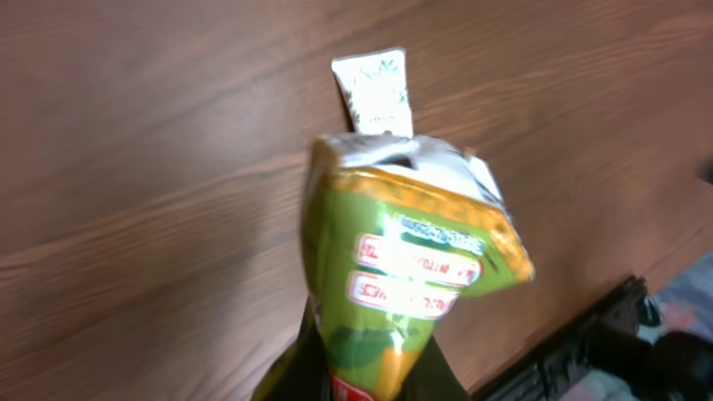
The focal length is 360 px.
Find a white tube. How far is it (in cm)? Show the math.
Pixel: (370, 72)
Endpoints: (344, 98), (407, 91)
Size in the image = √((407 - 344)² + (98 - 91)²) = 63 px
Physical size ≈ 6.6 cm
Depth = focal length × physical size / size in the image = 360 × 6.6 / 63 = 37.7 cm
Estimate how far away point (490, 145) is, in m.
0.453
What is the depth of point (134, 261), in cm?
30.8
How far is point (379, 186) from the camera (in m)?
0.064
